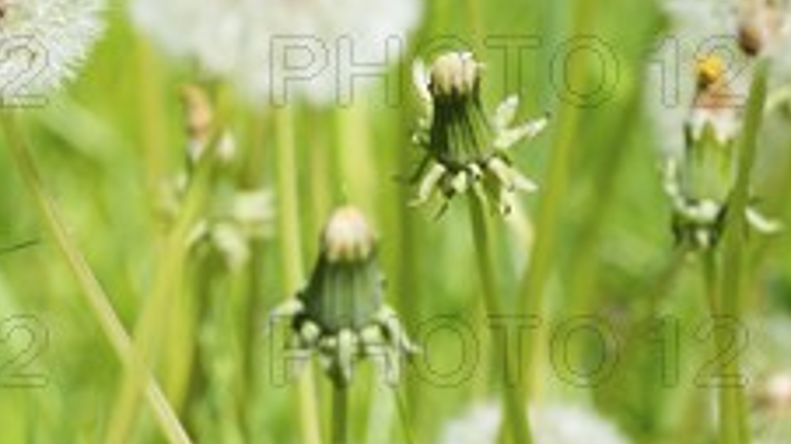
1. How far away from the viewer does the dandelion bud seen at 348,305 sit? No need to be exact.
about 683 mm
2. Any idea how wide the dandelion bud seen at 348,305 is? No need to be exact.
about 17 mm
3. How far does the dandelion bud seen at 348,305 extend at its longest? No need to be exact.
about 27 mm
